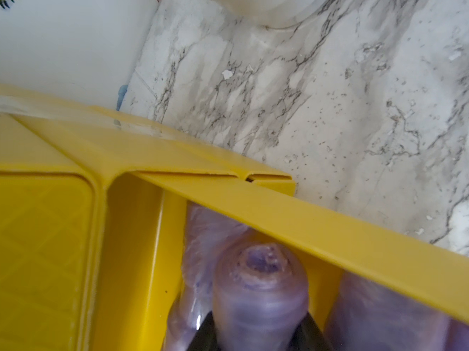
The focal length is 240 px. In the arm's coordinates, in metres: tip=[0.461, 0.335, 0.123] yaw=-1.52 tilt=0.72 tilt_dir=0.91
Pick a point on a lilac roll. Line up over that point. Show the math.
Lilac roll: pixel (384, 332)
Spot straight below the gripper: (252, 326)
Error right in the picture ≈ 0.046 m
Error up in the picture ≈ 0.009 m (as if seen from straight overhead; perspective puts the point's pixel below the landing spot)
Picture right, in the arm's axes = (cos(yaw), sin(yaw)) = (cos(-1.52), sin(-1.52)) = (0.051, -0.999)
Picture up, in the arm's axes = (-sin(yaw), cos(yaw)) = (0.999, 0.051)
Move = error right × picture right + error up × picture up = 0.046 × (0.051, -0.999) + 0.009 × (0.999, 0.051) = (0.011, -0.045) m
Target = tip + move = (0.461, 0.335) + (0.011, -0.045) = (0.472, 0.290) m
Distance to move = √(0.011² + (-0.045)²) = 0.046 m
Lined up before moving (within 0.02 m)? 0.046 ≥ 0.02, so no
